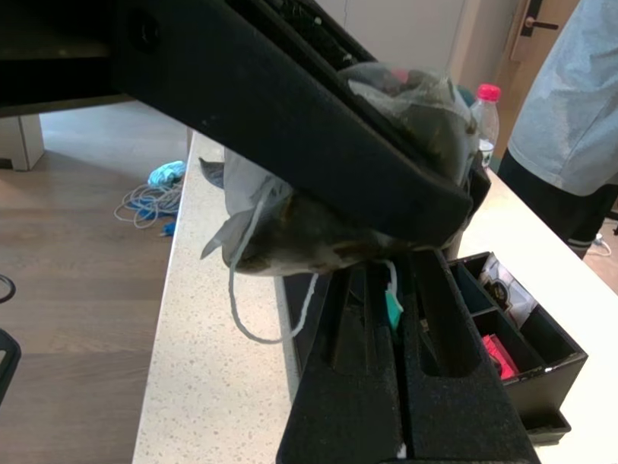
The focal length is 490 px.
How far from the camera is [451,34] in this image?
2152 mm

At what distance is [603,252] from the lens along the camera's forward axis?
7.947 feet

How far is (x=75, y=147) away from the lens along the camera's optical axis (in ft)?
9.603

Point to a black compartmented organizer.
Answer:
(525, 344)

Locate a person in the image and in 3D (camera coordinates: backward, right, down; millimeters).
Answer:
[601,77], at (-1022, 636, -335)

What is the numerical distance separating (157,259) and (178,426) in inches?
67.22

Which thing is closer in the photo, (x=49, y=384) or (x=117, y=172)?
(x=49, y=384)

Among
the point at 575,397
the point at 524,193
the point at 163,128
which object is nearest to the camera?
the point at 575,397

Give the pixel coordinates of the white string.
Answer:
[232,300]

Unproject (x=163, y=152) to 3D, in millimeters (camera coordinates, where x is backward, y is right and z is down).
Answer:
(-2944, -838, -463)

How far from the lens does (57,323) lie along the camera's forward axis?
171.1cm

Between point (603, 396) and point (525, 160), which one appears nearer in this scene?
point (603, 396)

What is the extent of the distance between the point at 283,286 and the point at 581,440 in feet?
1.132

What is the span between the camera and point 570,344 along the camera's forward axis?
41.3cm

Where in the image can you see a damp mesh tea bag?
(313, 227)

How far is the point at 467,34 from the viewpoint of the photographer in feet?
7.523

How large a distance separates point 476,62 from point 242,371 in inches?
91.19

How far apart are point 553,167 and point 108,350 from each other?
4.655 ft

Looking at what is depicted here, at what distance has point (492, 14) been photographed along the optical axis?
7.440 ft

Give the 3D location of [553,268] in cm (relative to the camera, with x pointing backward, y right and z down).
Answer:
(-68.4, 35.4, 5.3)

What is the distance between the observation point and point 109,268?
6.523 feet
